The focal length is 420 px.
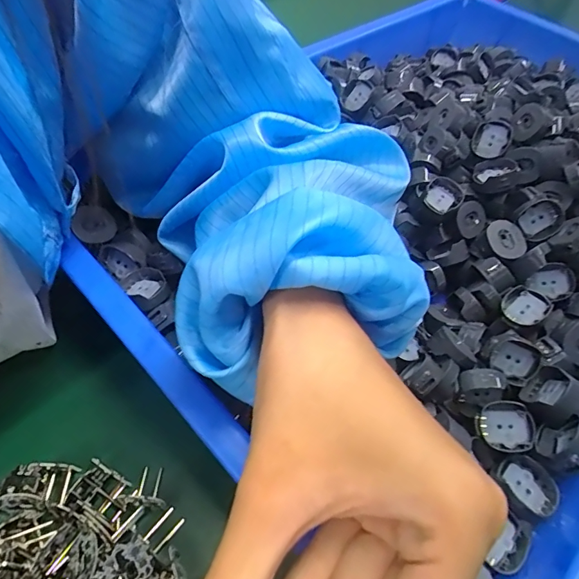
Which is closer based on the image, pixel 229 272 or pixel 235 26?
pixel 229 272

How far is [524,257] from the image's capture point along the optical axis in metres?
0.267

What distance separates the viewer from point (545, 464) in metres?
0.210

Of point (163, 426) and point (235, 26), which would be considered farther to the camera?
point (163, 426)

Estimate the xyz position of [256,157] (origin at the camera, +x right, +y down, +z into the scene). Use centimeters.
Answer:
(-1.6, -6.4, 20.2)

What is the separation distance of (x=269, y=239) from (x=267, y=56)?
0.121 metres

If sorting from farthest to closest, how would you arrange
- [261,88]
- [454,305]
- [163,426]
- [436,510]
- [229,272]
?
[454,305] > [163,426] > [261,88] > [229,272] > [436,510]

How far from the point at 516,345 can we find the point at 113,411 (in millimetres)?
241

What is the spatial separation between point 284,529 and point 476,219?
251 millimetres

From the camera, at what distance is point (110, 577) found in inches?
7.34

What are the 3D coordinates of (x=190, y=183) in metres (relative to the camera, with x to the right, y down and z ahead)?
(-0.054, -0.057, 0.227)

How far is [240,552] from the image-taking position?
0.110 metres

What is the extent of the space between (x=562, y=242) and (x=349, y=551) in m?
0.230

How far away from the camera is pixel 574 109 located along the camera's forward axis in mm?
341

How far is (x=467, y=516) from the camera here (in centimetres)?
9.9

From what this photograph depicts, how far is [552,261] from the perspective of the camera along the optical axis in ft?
0.868

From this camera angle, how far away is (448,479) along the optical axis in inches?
4.12

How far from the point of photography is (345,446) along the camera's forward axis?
115mm

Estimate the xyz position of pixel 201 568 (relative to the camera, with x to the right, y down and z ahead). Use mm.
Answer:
(-48, 151, 227)

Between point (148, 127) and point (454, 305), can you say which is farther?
point (454, 305)

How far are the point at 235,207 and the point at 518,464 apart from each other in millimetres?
191

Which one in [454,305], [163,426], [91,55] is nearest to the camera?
[91,55]

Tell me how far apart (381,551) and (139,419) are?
0.589ft
